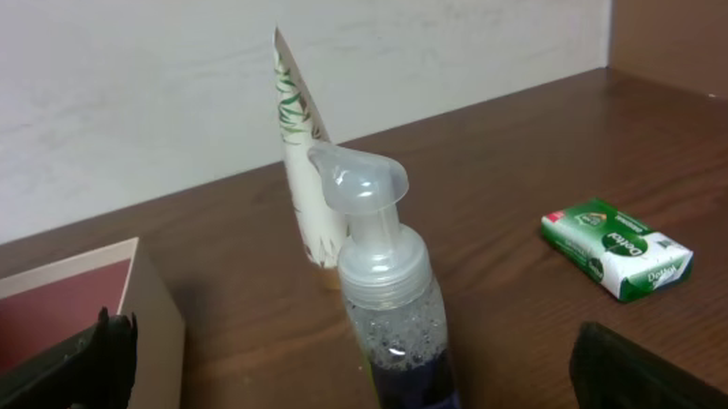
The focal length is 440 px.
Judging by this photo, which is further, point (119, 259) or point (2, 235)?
point (2, 235)

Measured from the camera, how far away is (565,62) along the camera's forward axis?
0.68 metres

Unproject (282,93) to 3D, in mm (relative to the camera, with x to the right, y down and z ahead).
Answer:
(-55, -75, 294)

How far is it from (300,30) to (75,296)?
39.4 centimetres

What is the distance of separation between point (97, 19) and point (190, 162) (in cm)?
19.9

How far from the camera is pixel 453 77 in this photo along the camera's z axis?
2.102 feet

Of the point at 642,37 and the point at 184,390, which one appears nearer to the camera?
the point at 184,390

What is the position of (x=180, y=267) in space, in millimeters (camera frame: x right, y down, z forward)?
(-187, 64, 446)

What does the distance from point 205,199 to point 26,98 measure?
0.768 ft

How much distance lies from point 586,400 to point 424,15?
577mm

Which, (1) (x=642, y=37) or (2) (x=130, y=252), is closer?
(2) (x=130, y=252)

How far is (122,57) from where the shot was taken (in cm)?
51.0

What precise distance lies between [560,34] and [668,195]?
0.36m

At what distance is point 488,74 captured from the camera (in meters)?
0.65

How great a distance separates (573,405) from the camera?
25.2cm

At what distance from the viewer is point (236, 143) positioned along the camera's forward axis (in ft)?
1.96

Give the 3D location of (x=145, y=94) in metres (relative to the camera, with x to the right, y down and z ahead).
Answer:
(-0.272, -0.136, 0.536)

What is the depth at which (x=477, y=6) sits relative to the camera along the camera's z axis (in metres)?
0.60

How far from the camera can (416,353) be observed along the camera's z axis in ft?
0.64

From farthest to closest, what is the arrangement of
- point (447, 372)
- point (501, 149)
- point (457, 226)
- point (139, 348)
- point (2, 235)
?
point (2, 235), point (501, 149), point (457, 226), point (139, 348), point (447, 372)

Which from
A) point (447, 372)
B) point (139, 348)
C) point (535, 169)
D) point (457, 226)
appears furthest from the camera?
point (535, 169)

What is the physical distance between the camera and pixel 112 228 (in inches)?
21.65

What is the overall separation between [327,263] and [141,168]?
14.15 inches
